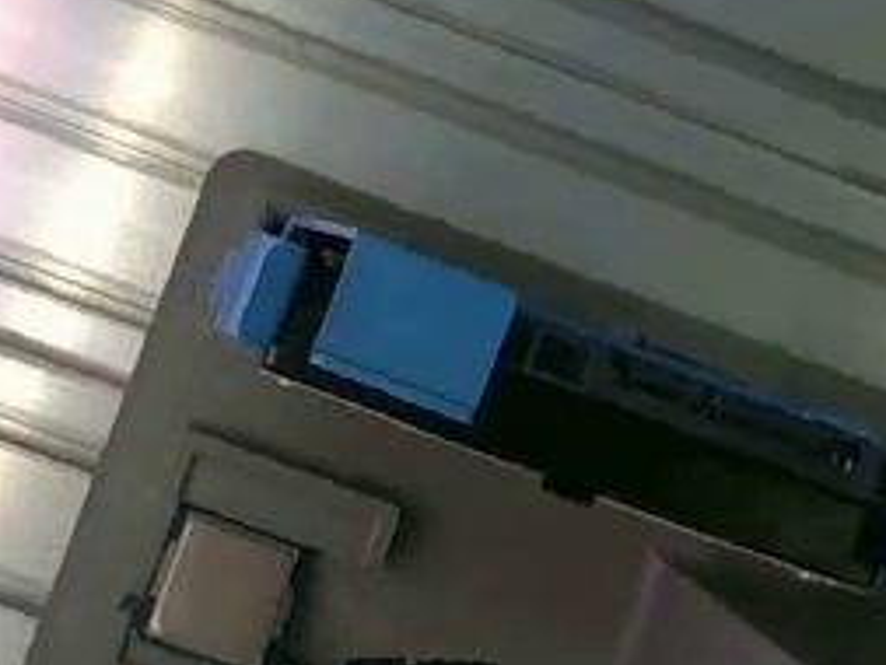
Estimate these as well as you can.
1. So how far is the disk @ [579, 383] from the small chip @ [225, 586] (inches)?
6.4
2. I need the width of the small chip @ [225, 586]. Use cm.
3.2
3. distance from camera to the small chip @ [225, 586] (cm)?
34.5
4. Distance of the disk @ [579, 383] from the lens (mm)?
211
